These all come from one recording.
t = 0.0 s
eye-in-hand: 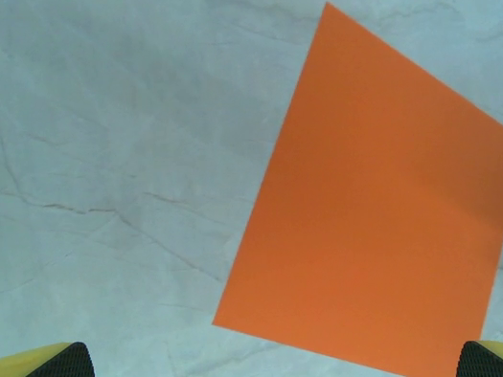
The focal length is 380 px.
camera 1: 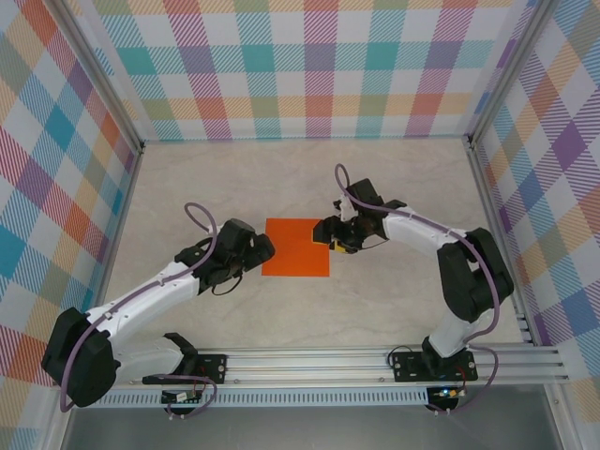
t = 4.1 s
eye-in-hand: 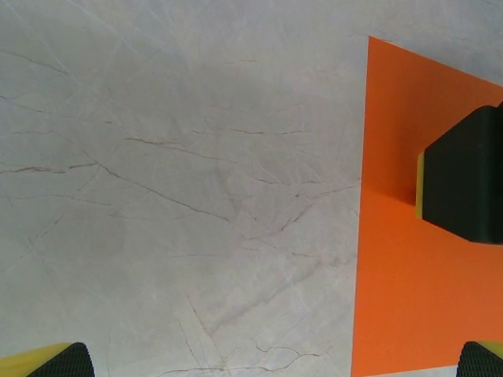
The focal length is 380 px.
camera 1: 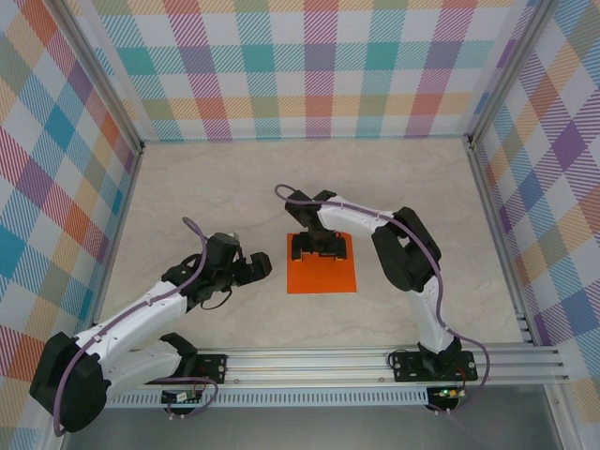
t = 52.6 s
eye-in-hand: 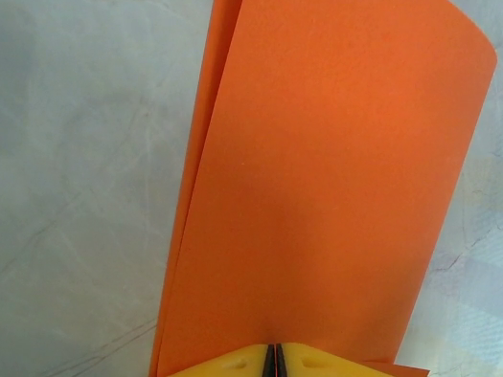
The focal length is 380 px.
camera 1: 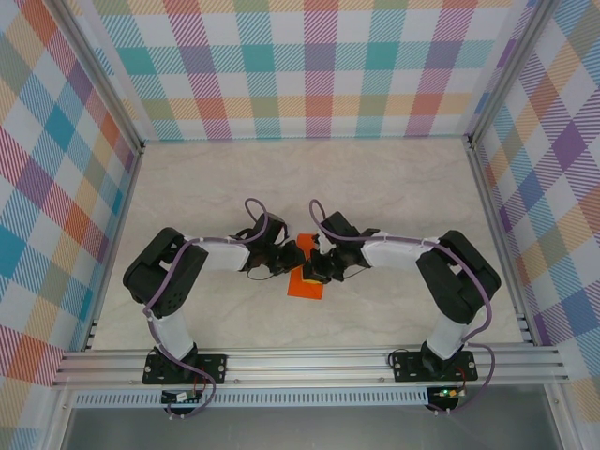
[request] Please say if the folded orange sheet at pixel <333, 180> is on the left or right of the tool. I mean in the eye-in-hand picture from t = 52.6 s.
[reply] Right
